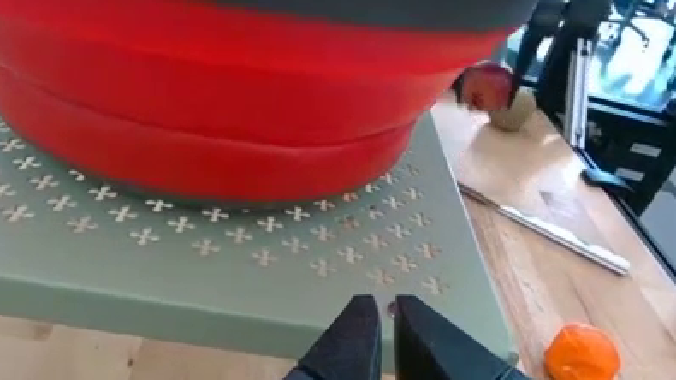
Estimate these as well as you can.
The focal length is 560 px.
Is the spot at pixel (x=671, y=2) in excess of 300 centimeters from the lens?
Yes

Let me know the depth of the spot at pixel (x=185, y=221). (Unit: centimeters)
About 15.5 centimeters

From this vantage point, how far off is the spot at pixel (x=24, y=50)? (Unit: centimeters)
About 11.5 centimeters

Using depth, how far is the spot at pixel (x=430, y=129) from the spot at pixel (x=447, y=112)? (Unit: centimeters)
About 48.3 centimeters

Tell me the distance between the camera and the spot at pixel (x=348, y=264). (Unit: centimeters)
About 15.6 centimeters

